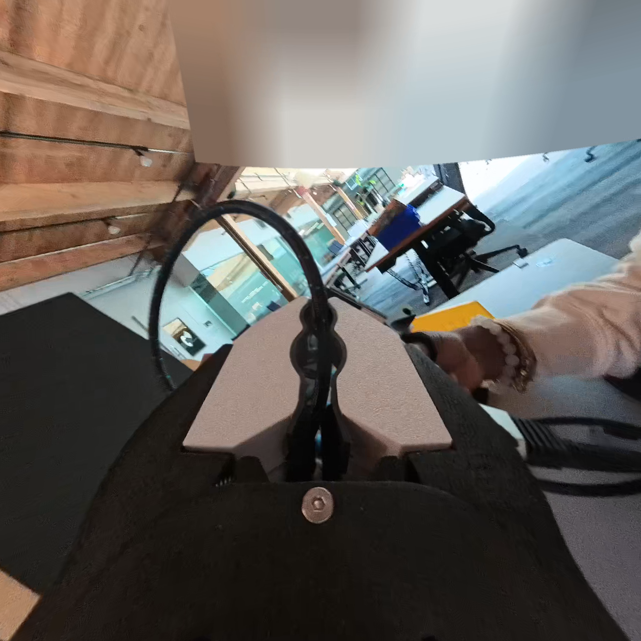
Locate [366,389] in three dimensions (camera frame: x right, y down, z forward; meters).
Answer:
(0.013, 0.020, 0.078)

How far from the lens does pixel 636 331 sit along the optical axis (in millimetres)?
263

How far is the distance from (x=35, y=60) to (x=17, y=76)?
1.110 ft

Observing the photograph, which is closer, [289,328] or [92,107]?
[289,328]

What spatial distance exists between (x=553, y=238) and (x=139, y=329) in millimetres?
5638

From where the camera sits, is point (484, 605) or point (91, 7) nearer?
point (484, 605)

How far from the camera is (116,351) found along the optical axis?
0.448 metres

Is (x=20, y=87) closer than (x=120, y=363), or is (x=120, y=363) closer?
(x=120, y=363)

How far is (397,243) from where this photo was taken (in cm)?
184.7

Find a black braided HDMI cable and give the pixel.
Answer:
(228, 206)

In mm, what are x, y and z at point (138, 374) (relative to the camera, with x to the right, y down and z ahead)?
(-297, 88, 437)

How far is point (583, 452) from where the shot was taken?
0.167 m

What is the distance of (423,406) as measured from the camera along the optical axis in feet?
0.238

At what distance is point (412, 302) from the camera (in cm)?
297.9

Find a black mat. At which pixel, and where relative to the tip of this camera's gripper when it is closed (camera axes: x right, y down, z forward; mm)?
(69,364), offset (-371, 75, 255)

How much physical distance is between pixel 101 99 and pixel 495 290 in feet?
10.957

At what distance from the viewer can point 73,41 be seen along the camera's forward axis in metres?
2.056

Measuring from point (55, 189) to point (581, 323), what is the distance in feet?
14.011

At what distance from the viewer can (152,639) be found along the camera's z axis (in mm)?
36
